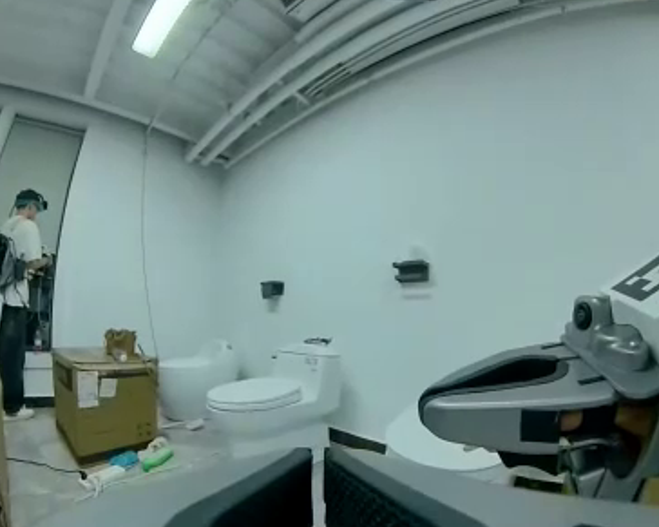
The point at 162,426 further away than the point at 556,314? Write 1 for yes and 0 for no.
1
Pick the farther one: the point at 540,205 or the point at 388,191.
the point at 388,191
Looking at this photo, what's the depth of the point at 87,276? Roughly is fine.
about 2.0 m
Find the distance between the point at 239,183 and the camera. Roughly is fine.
about 3.0 m
